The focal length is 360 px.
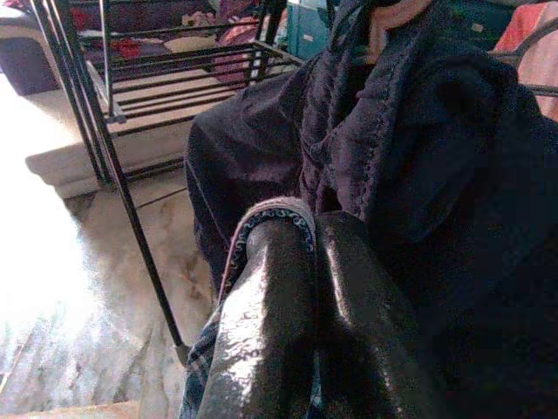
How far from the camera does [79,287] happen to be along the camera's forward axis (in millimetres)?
903

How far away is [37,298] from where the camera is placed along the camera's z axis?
87.6cm

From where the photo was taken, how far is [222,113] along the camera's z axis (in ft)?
0.797

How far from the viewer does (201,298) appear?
896mm

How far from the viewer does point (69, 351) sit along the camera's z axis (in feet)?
2.566

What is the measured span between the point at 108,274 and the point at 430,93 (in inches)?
38.80

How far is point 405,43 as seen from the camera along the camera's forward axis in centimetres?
13.3

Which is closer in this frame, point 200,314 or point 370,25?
point 370,25

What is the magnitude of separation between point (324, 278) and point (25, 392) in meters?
0.917

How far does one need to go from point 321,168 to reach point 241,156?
0.265 feet

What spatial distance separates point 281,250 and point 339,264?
0.012 metres

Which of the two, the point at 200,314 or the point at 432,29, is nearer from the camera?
the point at 432,29

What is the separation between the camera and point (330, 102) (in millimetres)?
168

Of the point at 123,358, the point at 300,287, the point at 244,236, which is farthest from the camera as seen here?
the point at 123,358

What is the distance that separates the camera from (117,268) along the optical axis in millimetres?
952

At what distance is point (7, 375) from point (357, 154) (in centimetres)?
93.5

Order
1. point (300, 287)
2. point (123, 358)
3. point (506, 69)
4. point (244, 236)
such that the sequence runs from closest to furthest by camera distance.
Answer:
point (300, 287) < point (244, 236) < point (506, 69) < point (123, 358)

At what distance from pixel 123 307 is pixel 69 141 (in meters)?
0.563

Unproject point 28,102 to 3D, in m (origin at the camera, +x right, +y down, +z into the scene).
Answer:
(-0.938, -0.402, 1.275)

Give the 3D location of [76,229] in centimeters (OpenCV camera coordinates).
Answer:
(-62.8, 5.1, 105.5)

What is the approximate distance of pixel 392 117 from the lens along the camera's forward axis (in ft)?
0.423

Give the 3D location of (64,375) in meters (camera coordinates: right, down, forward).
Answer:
(-0.469, 0.347, 0.745)

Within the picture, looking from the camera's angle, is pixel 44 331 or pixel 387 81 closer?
pixel 387 81
